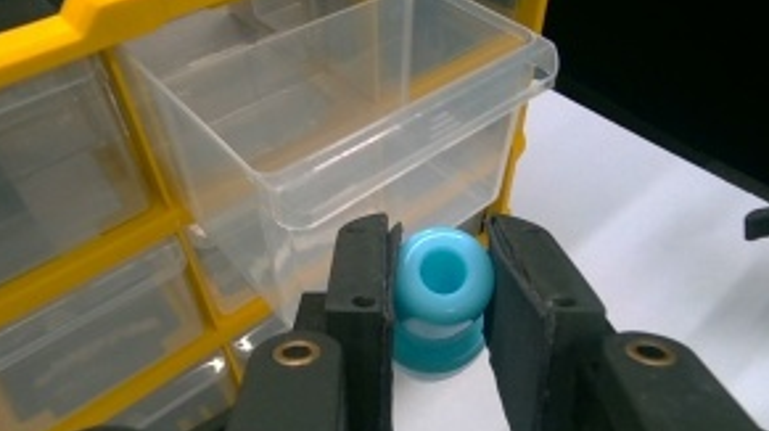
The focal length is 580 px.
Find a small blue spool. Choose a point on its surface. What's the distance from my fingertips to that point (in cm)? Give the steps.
Where the fingertips would meet: pixel (427, 268), depth ≈ 11.4 cm
Small blue spool: pixel (445, 273), depth ≈ 10.1 cm
Forward = object depth - fingertip depth = 10.1 - 11.4 = -1.3 cm
Right of the fingertips ≈ 0.2 cm
Down from the fingertips ≈ 0.0 cm
Total distance = √(forward² + right² + down²) = √((-1.3)² + 0.2² + 0.0²) = 1.3 cm
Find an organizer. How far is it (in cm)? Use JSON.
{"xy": [14, 382], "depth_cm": 25.2}
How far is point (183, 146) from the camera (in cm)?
19.1
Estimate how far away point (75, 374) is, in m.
0.27
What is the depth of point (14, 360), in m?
0.24
